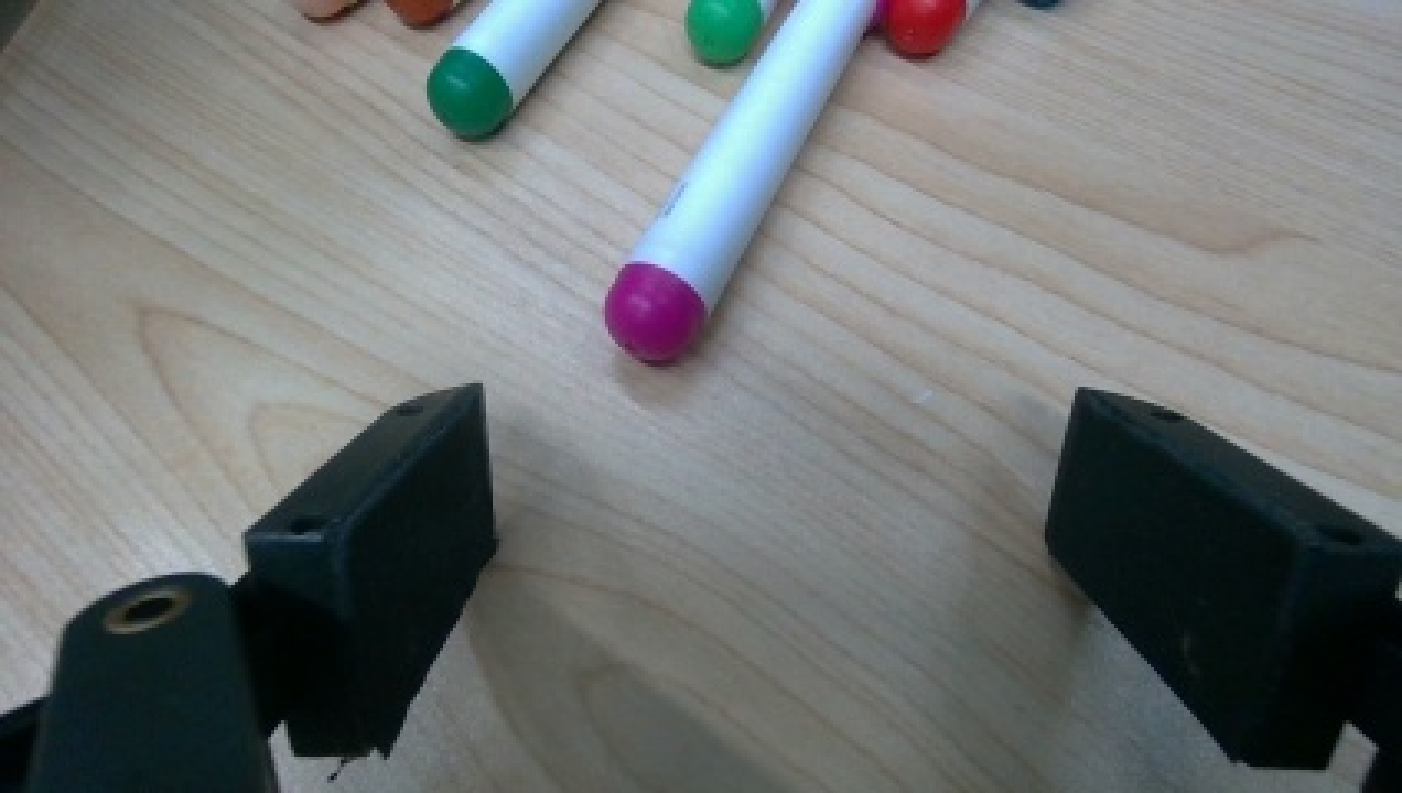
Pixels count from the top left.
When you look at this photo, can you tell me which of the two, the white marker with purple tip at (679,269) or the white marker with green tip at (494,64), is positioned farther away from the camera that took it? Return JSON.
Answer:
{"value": "white marker with green tip"}
